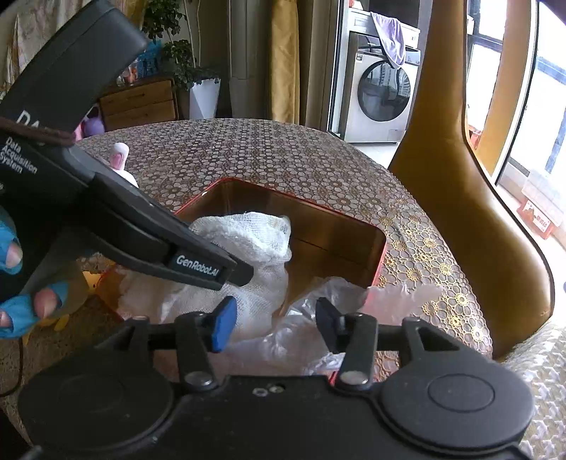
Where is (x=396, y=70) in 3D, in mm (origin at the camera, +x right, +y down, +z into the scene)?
(809, -1172, 1404)

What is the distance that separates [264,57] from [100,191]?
1.72m

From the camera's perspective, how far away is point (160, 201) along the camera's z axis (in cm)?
34.7

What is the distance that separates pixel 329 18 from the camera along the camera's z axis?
1.06 meters

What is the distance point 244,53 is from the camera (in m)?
1.35

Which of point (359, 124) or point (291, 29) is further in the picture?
point (359, 124)

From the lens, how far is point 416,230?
0.32m

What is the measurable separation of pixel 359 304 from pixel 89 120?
1.96 m

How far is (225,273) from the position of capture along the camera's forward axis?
0.13 m

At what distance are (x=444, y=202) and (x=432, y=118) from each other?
22.3cm

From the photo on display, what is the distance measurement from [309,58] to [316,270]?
150.2cm

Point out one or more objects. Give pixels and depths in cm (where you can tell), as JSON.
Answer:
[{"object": "box", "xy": [380, 255], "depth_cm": 19.4}, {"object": "crumpled clear plastic bag", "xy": [318, 335]}, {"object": "cloth", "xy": [247, 233], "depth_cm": 17.2}]

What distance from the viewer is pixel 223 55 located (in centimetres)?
147.1

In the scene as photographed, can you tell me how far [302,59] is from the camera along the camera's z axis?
1315 millimetres

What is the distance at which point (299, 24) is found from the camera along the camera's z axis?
3.820ft

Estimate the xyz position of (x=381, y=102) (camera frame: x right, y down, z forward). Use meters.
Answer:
(0.729, -0.977, 1.575)

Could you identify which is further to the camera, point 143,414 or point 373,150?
point 373,150

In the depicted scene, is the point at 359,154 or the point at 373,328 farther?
the point at 359,154
